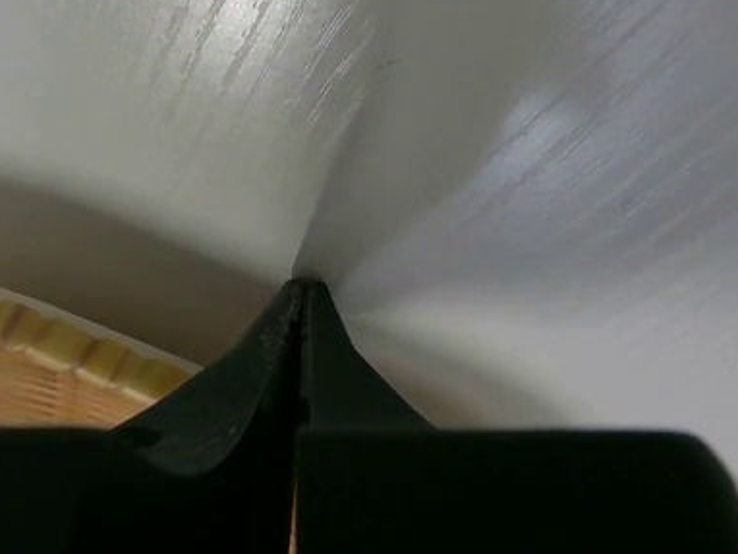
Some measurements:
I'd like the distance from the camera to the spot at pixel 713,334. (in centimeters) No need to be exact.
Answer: roughly 14 cm
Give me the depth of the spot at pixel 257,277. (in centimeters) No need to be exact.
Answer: roughly 15 cm
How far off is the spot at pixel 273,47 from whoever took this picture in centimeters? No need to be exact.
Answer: roughly 11 cm
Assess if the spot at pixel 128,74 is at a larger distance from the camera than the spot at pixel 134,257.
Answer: no
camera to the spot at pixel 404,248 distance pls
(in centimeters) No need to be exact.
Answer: roughly 13 cm
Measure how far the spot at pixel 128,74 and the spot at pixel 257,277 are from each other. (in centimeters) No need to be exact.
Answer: roughly 5 cm
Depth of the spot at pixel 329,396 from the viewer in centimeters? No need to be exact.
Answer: roughly 9 cm
